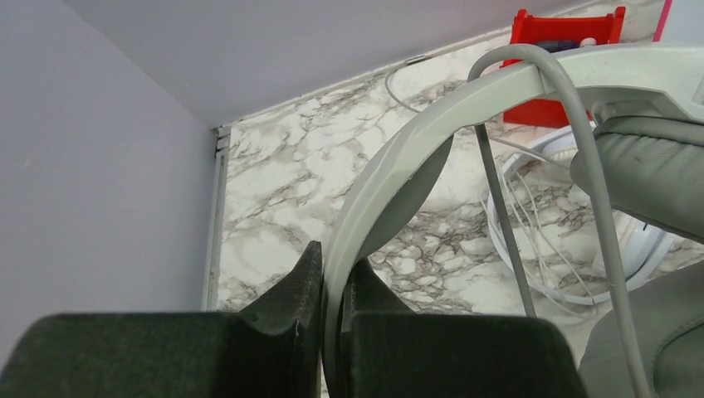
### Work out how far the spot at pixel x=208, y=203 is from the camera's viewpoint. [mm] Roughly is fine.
669 mm.

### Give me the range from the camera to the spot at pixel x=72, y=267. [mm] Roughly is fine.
410 mm.

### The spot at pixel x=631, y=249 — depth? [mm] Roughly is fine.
329 mm.

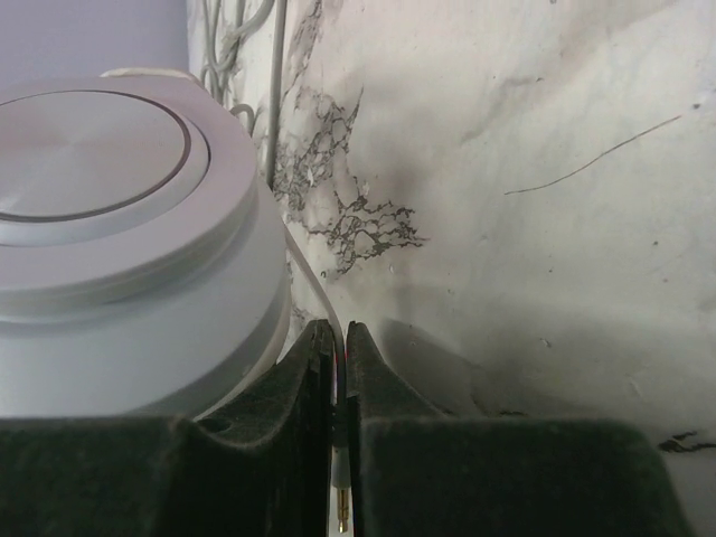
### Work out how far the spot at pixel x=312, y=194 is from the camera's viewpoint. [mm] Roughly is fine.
204 mm.

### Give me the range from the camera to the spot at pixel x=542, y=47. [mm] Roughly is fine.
86 mm.

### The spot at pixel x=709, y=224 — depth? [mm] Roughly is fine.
62 mm.

